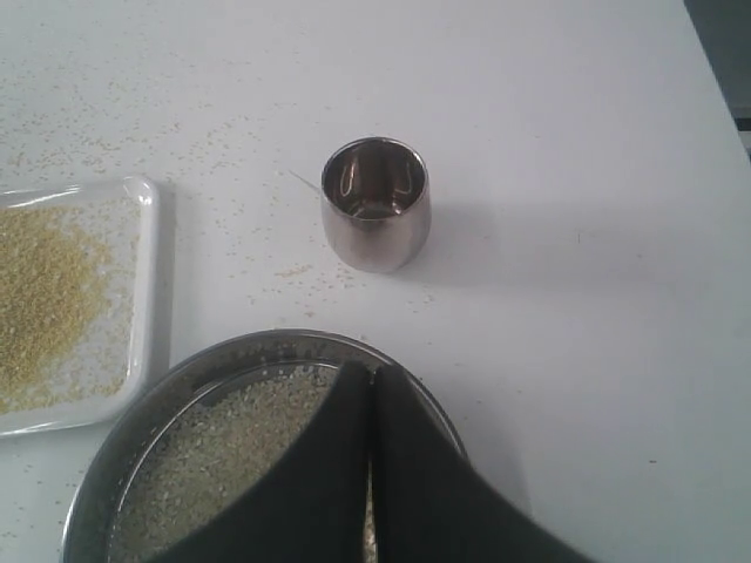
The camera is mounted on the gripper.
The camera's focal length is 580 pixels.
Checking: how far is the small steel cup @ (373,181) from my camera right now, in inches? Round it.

16 inches

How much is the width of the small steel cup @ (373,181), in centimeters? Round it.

7 centimeters

